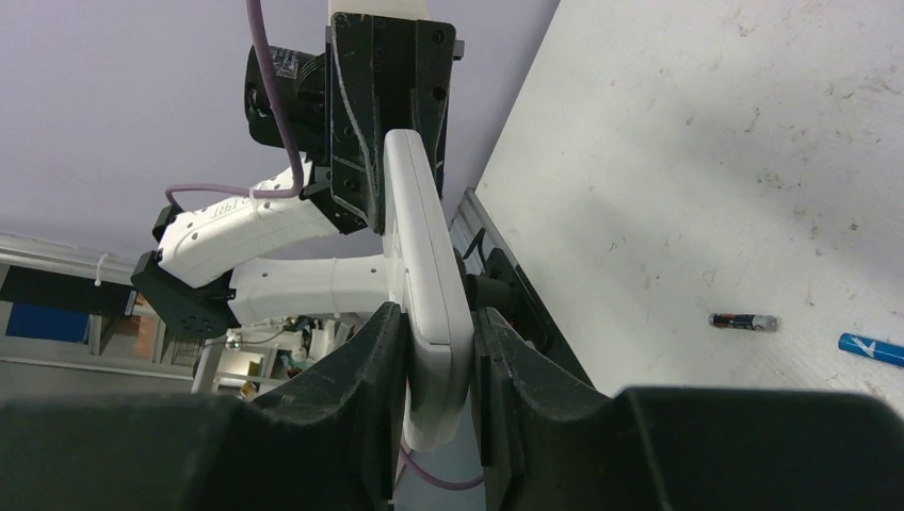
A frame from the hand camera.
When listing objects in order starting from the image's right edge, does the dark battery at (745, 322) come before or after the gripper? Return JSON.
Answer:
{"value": "before"}
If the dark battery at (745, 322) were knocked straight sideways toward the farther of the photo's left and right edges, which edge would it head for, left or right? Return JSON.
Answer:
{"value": "left"}
